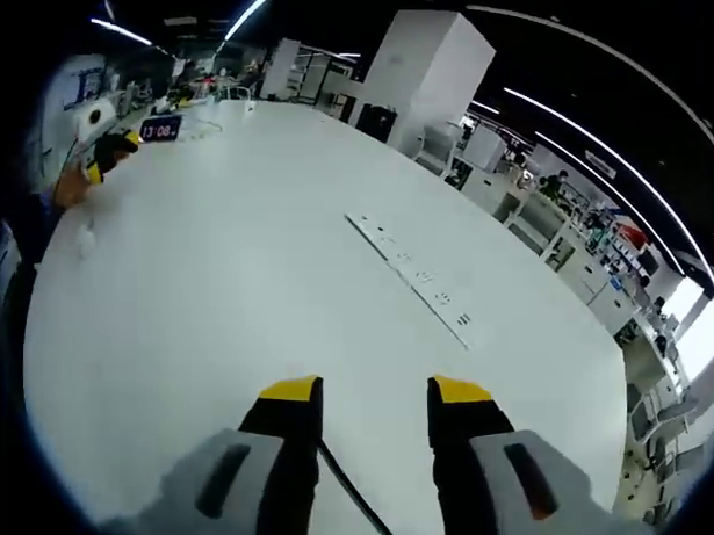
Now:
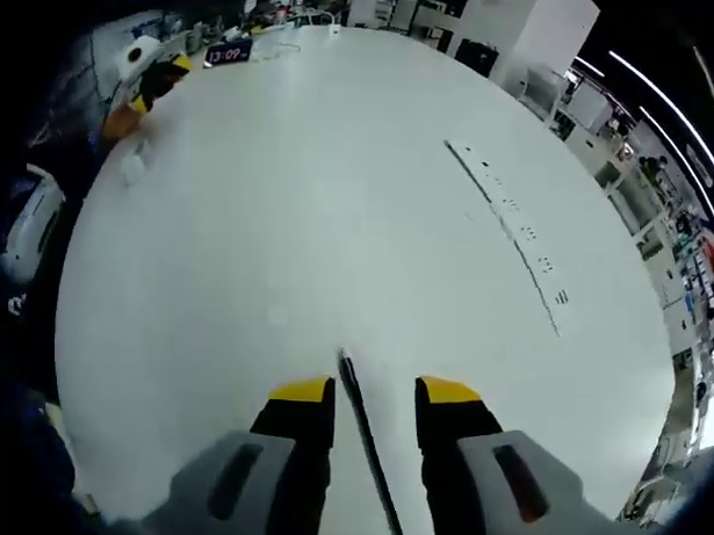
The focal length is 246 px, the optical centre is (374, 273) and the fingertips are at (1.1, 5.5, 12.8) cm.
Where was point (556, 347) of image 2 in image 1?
[468, 360]
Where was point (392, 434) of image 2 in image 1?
[344, 458]
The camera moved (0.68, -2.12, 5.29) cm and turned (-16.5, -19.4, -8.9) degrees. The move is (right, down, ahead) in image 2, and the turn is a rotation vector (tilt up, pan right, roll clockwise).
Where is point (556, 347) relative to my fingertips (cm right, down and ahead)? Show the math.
Match in image 1: (468, 360)
Lens distortion: too large to triangulate
Depth by eye ≈ 19.7 cm
Right of the camera ≈ 19.2 cm
Down from the camera ≈ 7.8 cm
Offset = (right, down, depth) − fingertips = (19.2, 7.8, 19.7) − (1.1, 5.5, 12.8) = (18.1, 2.3, 6.9) cm
Would closing now pinch that exact spot? no
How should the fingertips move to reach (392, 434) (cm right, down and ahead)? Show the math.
Match in image 1: (344, 458)
Lens distortion: too large to triangulate
Depth by eye ≈ 14.1 cm
Right of the camera ≈ 1.3 cm
Down from the camera ≈ 11.0 cm
Offset = (right, down, depth) − fingertips = (1.3, 11.0, 14.1) − (1.1, 5.5, 12.8) = (0.2, 5.5, 1.3) cm
Would closing now pinch that exact spot? no
